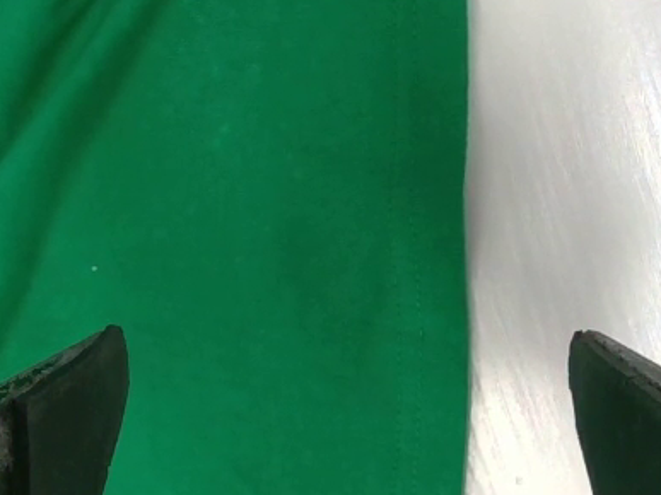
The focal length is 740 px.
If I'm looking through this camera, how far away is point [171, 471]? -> 24.3 cm
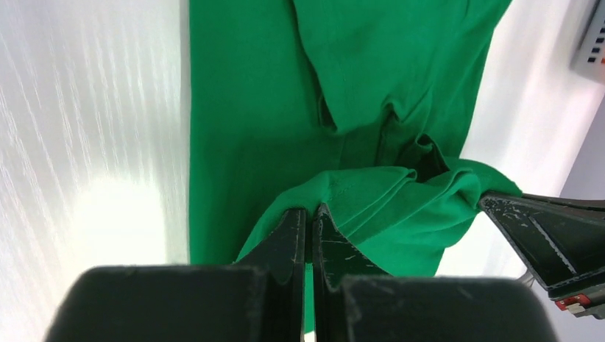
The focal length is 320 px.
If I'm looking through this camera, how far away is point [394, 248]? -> 25.6 cm
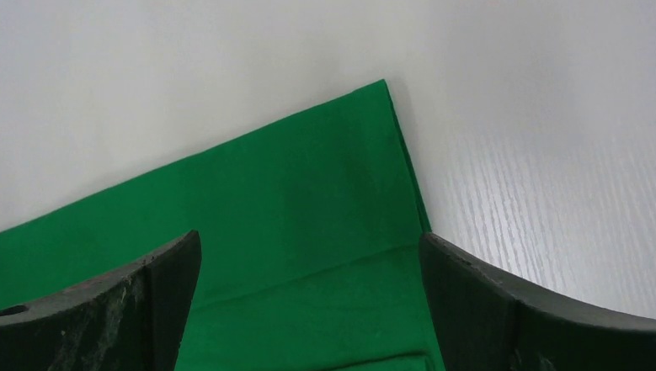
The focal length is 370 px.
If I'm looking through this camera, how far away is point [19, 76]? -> 28.8 cm
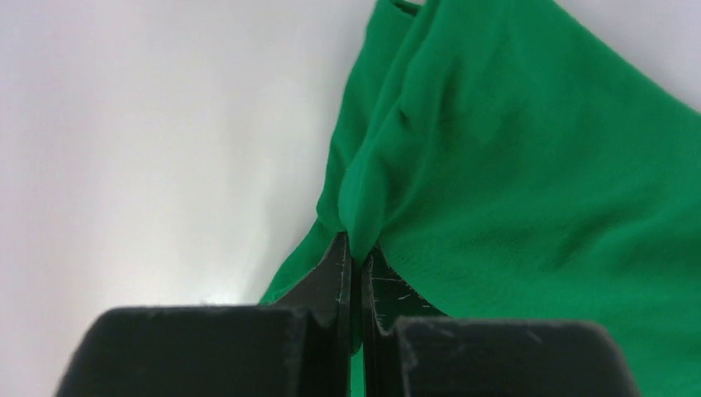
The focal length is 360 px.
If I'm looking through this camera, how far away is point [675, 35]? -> 12.9 cm
